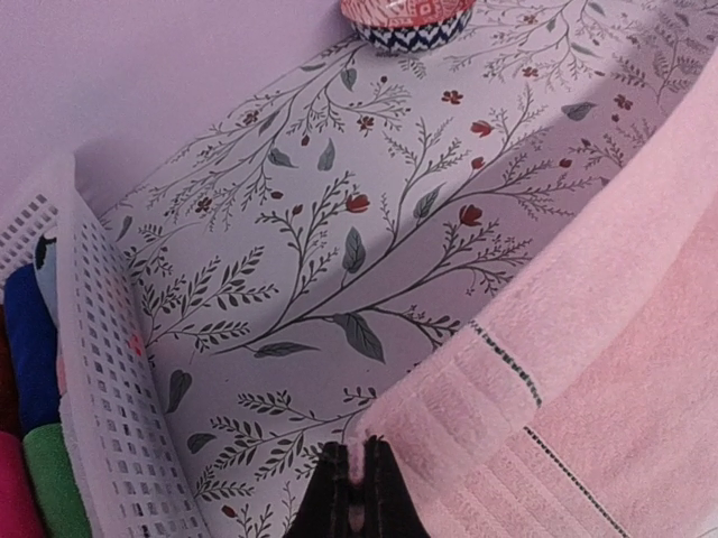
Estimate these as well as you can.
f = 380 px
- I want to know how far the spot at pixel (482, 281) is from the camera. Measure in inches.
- 8.2 in
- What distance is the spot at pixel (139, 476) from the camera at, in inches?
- 5.7 in
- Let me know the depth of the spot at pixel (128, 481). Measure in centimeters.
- 13.2 cm
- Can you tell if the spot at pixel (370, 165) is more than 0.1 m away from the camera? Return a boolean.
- True
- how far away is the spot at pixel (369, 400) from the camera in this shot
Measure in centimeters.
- 19.9 cm
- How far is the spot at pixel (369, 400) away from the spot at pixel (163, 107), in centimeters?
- 28.7 cm
